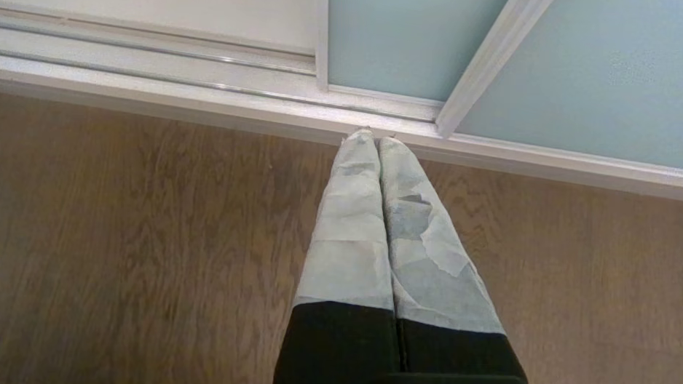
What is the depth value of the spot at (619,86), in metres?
It's roughly 0.45m from the lens.
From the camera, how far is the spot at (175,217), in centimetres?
Somewhere near 66cm.
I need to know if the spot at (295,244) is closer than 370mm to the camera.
No.
